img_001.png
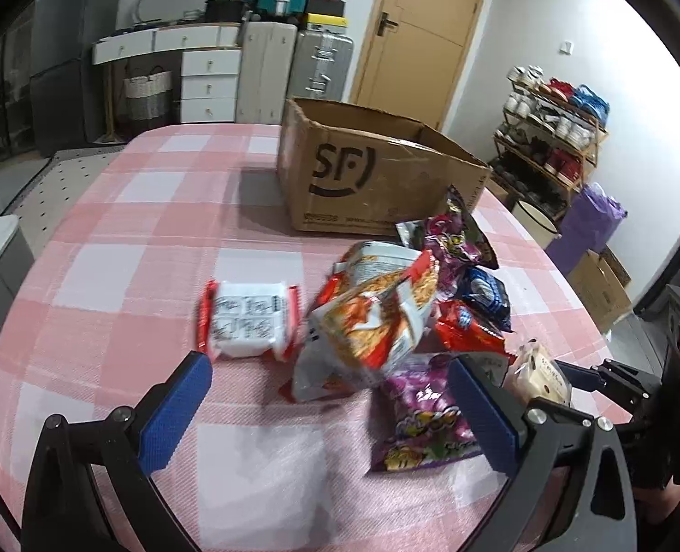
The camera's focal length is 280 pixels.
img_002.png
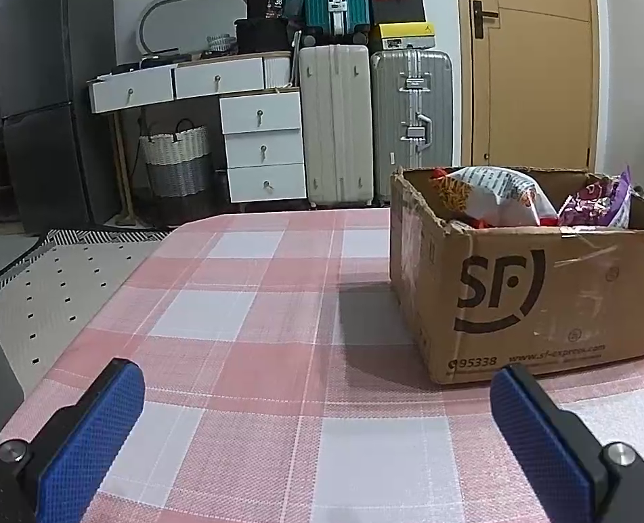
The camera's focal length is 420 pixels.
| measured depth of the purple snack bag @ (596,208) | 0.295 m |
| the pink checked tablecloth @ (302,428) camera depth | 0.250 m |
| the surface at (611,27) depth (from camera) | 2.244 m |
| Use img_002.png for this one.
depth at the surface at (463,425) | 0.242 m |
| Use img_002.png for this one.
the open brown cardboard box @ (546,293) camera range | 0.232 m |
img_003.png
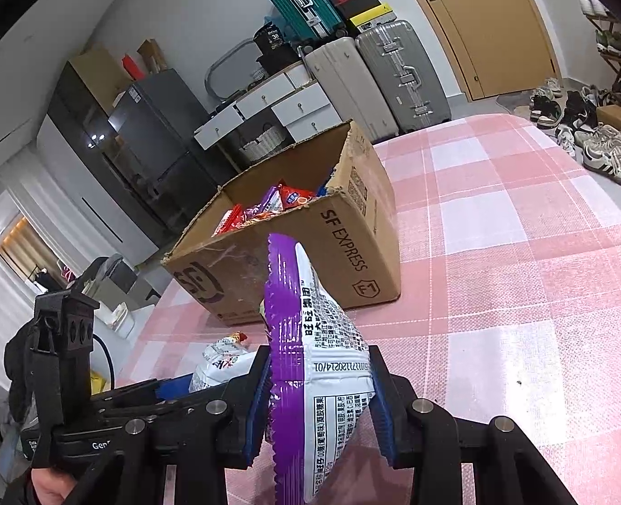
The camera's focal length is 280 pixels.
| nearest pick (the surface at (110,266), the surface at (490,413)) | the surface at (490,413) |
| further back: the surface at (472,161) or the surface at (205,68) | the surface at (205,68) |
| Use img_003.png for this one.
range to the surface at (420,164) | 0.352 m |
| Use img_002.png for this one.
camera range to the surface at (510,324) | 0.243 m |
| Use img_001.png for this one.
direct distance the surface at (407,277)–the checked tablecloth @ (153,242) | 0.246 m |
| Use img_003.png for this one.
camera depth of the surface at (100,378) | 0.624 m |
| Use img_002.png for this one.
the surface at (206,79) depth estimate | 1.802 m |
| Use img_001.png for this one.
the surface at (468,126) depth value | 2.721 m |
